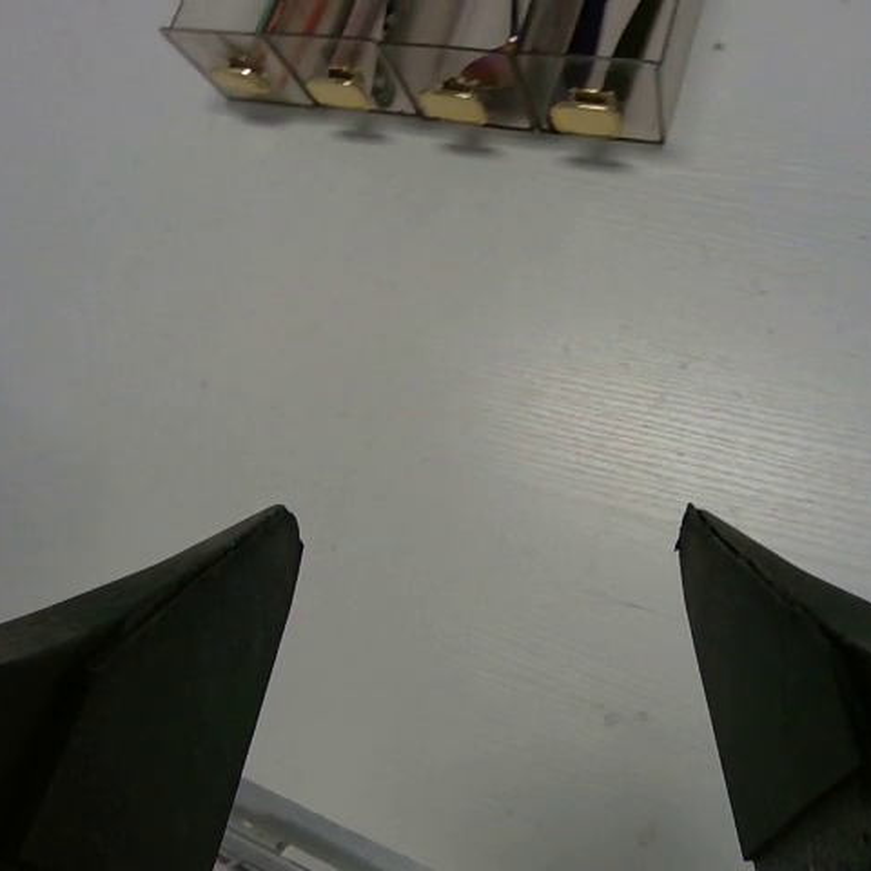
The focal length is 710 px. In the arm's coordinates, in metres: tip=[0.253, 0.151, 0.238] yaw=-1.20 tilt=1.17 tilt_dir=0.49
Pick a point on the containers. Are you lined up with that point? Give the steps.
Containers: pixel (427, 73)
Spot straight below the gripper: (619, 595)
Offset right in the image ≈ -0.095 m
Offset up in the image ≈ 0.290 m
Image right, in the arm's axes = (cos(yaw), sin(yaw)) = (cos(-1.20), sin(-1.20)) = (0.362, -0.932)
Image up, in the arm's axes = (-sin(yaw), cos(yaw)) = (0.932, 0.362)
Move = offset right × image right + offset up × image up = -0.095 × (0.362, -0.932) + 0.290 × (0.932, 0.362) = (0.236, 0.194) m
Target = tip + move = (0.253, 0.151) + (0.236, 0.194) = (0.489, 0.345) m
Distance to move = √(0.236² + 0.194²) = 0.306 m
Lined up (within 0.02 m)? 0.306 ≥ 0.02, so no
